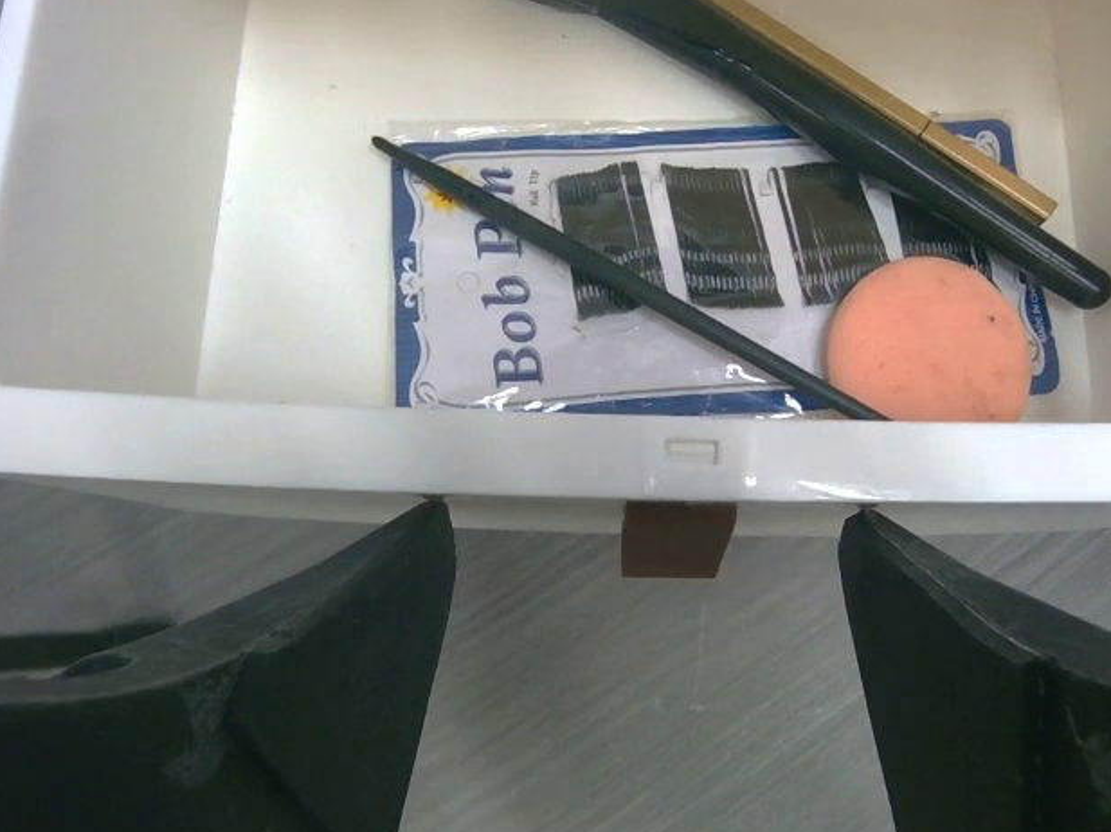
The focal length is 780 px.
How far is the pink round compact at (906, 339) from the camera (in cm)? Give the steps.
True size ≈ 5.0 cm
Endpoints: (829, 339), (1027, 339)
Size in pixels = 1027 − 829 = 198 px
Distance = focal length × true size / size in pixels = 780 × 5.0 / 198 = 19.7 cm
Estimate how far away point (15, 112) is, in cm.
14.8
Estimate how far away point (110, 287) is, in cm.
16.8
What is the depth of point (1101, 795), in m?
0.06
